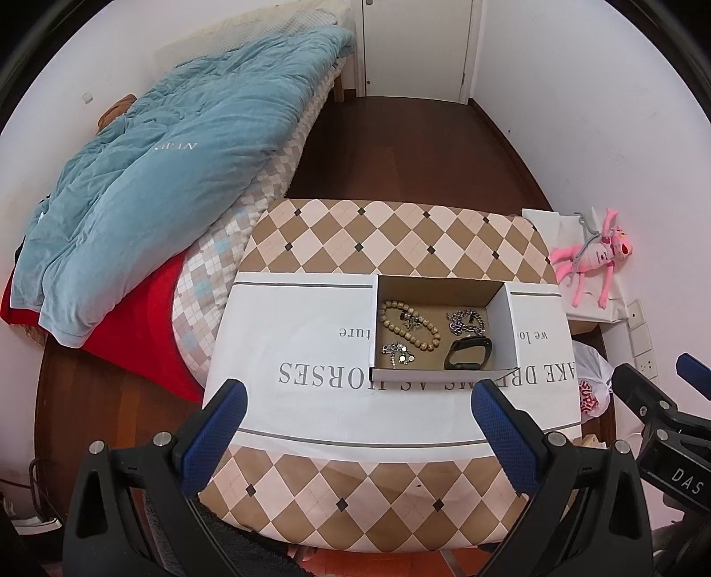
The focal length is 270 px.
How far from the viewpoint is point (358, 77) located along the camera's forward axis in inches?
63.42

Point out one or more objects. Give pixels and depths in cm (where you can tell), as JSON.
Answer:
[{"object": "worktop", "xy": [311, 417], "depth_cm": 32.5}, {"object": "bead bracelet", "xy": [411, 325]}]

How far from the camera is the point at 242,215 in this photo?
48.4 centimetres

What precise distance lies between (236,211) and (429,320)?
0.41 m

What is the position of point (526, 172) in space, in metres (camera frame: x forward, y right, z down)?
(1.173, 0.932, -0.712)

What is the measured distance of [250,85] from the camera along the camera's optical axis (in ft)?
1.68

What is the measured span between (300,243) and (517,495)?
0.53 meters

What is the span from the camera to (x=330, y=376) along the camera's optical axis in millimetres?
350

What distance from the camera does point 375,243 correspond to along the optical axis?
17.75 inches

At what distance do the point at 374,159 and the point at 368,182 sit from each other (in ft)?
0.72

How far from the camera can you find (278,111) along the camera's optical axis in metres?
0.51

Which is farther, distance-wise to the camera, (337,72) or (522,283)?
(337,72)

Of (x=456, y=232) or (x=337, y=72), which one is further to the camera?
(x=337, y=72)

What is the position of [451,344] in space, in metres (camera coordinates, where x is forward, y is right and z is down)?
(0.363, 0.131, 0.060)

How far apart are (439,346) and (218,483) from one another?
366mm

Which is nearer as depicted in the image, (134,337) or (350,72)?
(134,337)

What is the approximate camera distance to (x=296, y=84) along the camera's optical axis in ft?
1.98

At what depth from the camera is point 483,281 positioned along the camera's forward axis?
1.080 feet
